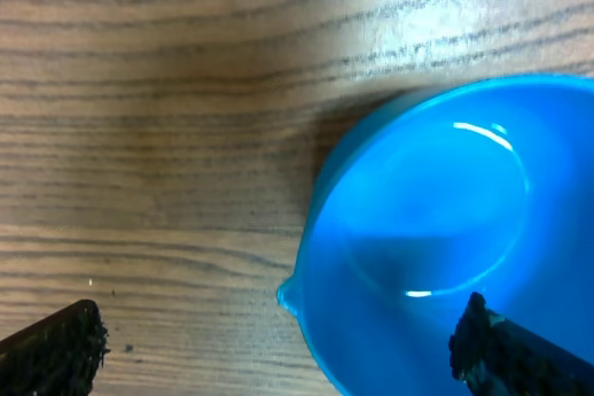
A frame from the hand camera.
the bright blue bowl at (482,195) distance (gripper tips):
2.9 inches
